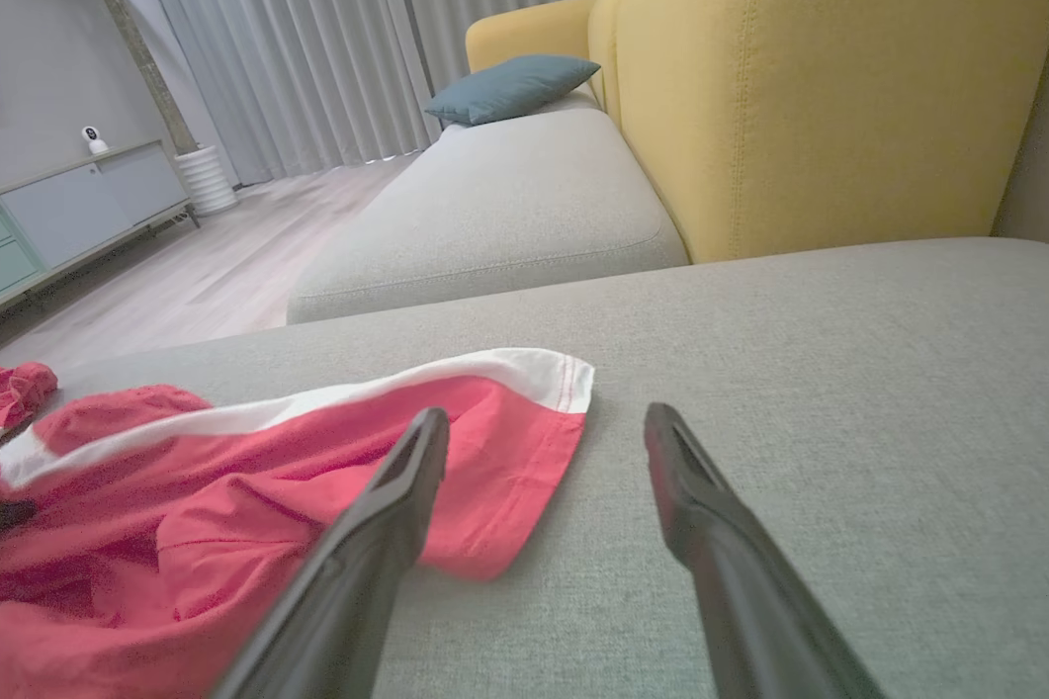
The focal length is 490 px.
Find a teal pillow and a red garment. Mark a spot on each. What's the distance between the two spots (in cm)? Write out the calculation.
Teal pillow: pixel (496, 94), depth ≈ 151.3 cm
Red garment: pixel (136, 489), depth ≈ 22.7 cm
Gap in the image plane ≈ 95.7 cm
Depth gap = 151.3 - 22.7 = 128.6 cm
Distance = √(gap in the image plane² + depth gap²) = √(95.7² + 128.6²) = 160.3 cm
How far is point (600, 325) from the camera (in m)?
0.355
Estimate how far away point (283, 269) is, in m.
1.880
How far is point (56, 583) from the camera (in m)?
0.214
